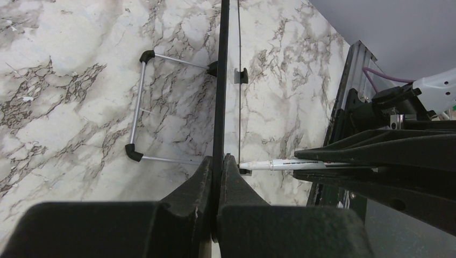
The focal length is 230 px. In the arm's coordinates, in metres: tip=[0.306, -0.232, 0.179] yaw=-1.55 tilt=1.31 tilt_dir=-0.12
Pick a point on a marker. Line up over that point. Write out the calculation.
Marker: pixel (295, 164)
Going straight down, the gripper lands at: (159, 194)
Error right in the image ≈ 0.081 m
Error up in the image ≈ 0.012 m
Image right, in the arm's axes = (cos(yaw), sin(yaw)) = (cos(-1.55), sin(-1.55)) = (0.021, -1.000)
Image up, in the arm's axes = (-sin(yaw), cos(yaw)) = (1.000, 0.021)
Move = error right × image right + error up × image up = 0.081 × (0.021, -1.000) + 0.012 × (1.000, 0.021) = (0.014, -0.081) m
Goal = tip + move = (0.306, -0.232) + (0.014, -0.081) = (0.320, -0.313) m
Distance to move = √(0.014² + (-0.081)²) = 0.082 m
Lined up already (within 0.02 m)? 0.082 ≥ 0.02, so no
